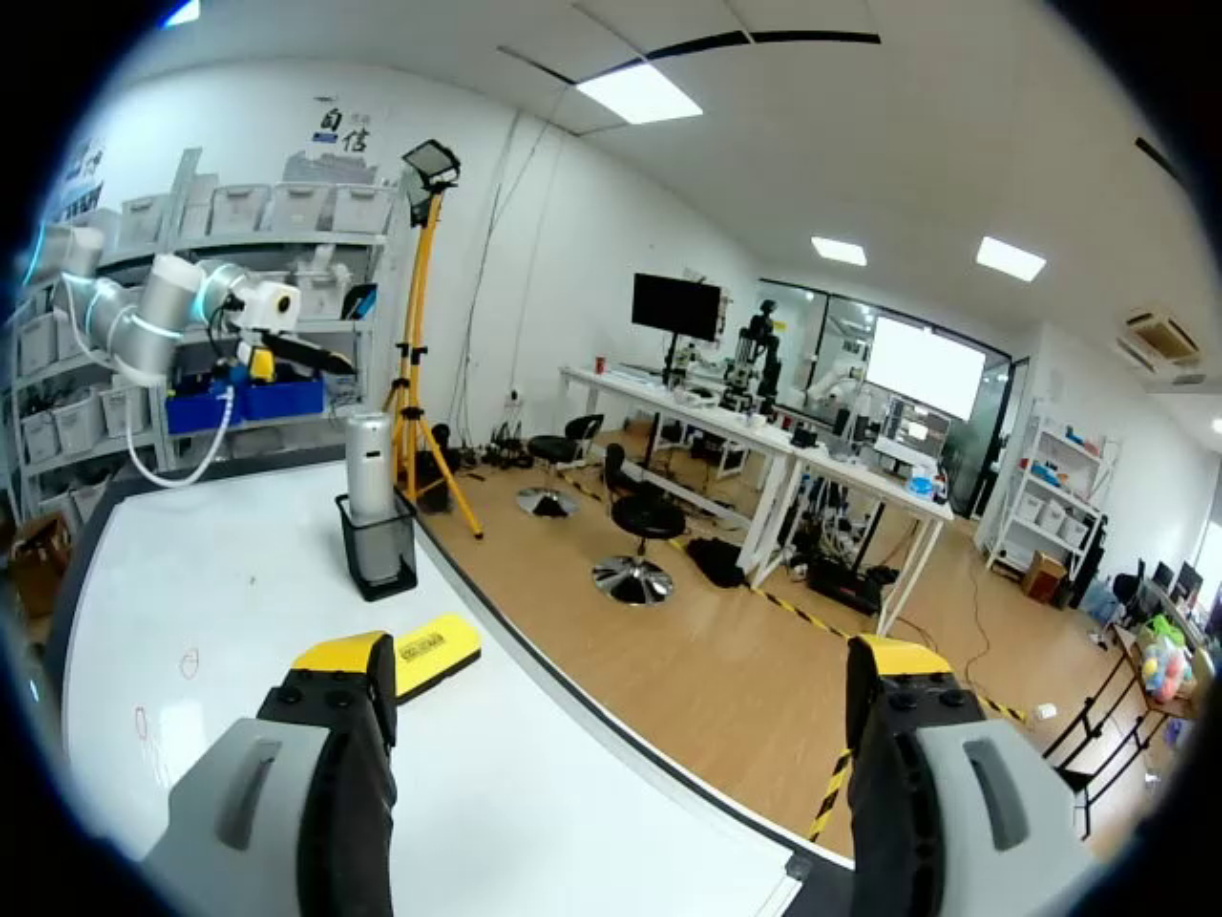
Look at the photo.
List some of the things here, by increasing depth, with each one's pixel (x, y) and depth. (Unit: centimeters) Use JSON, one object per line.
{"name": "black mesh pen holder", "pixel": [380, 558], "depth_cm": 36.2}
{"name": "white plastic bin", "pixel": [359, 209], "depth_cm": 126.4}
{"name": "white projection screen", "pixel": [942, 373], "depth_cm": 142.8}
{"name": "black stool", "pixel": [636, 579], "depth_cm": 174.5}
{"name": "yellow tripod", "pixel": [403, 398], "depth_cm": 201.0}
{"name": "black stool", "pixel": [552, 451], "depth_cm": 207.6}
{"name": "black monitor", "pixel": [688, 308], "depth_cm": 232.0}

